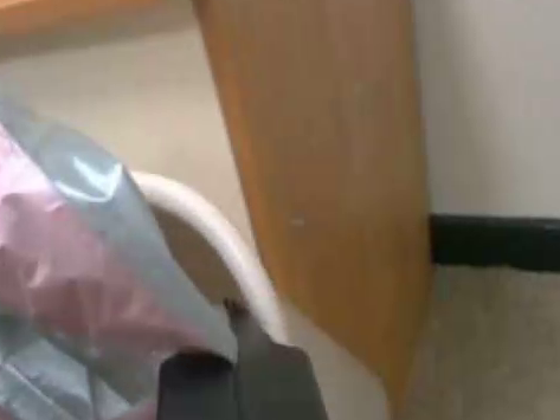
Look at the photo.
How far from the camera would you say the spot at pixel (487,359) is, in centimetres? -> 66.8 centimetres
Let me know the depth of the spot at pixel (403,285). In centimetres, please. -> 64.4 centimetres
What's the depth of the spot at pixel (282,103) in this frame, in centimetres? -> 36.5 centimetres
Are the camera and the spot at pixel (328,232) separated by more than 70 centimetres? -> No
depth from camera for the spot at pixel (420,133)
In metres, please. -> 0.684 metres
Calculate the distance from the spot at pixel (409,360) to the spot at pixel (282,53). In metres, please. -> 0.397 metres
